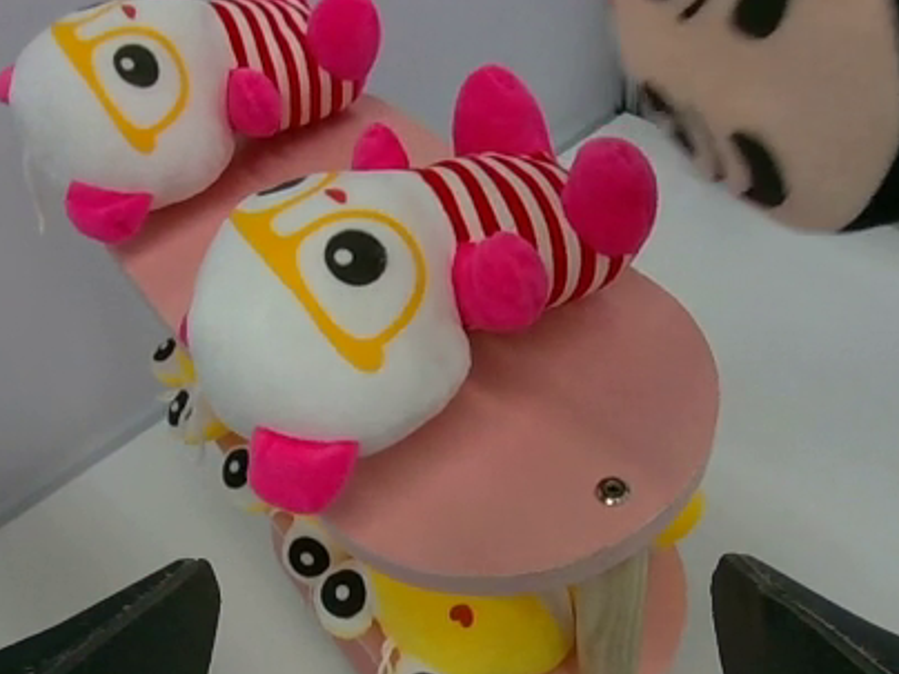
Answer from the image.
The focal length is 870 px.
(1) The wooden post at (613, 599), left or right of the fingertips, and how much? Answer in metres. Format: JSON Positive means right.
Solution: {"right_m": 0.063}
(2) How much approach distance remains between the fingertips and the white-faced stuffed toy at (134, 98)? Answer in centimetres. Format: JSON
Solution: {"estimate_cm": 31.5}
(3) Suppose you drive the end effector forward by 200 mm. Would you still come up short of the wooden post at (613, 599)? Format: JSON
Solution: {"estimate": false}
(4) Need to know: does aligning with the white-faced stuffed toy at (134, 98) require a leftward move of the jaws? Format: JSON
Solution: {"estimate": true}
